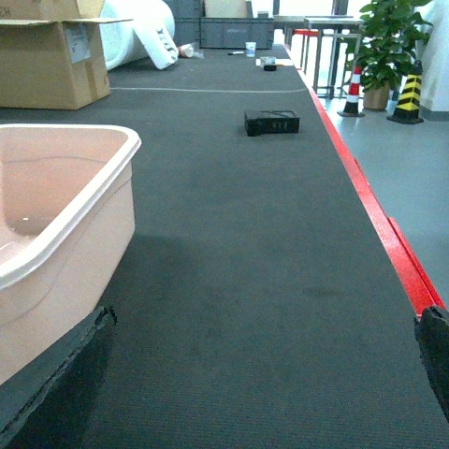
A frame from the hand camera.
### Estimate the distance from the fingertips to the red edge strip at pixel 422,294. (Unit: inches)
~15.8 in

